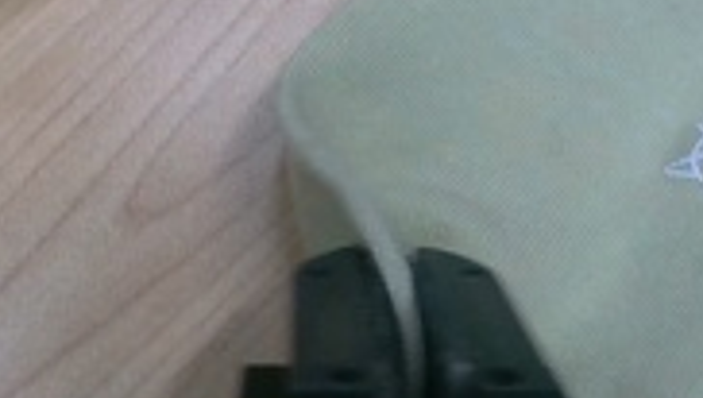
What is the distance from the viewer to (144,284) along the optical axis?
11.3cm

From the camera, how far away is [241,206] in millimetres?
120

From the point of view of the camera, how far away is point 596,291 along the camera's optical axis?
4.00 inches

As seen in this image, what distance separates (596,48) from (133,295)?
7.4 centimetres

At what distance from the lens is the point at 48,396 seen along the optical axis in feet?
0.345

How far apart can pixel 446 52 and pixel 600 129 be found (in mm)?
23

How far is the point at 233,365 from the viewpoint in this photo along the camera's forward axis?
4.33 inches

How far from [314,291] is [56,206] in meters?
0.047

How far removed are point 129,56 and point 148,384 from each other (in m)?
0.051

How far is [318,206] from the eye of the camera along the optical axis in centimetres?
10.5

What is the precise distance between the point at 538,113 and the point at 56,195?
67 millimetres

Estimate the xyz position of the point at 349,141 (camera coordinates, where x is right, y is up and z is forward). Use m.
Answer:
(0.000, 0.007, 0.109)

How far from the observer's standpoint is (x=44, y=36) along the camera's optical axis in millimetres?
128

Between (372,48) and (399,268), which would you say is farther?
(372,48)

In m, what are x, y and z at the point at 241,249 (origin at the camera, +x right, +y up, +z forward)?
(-0.016, -0.007, 0.117)

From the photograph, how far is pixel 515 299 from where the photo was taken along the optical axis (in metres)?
0.100

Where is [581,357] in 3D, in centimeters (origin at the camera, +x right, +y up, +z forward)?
(2.7, -1.9, 9.8)

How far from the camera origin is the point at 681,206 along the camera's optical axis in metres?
0.108

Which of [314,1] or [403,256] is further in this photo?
[314,1]
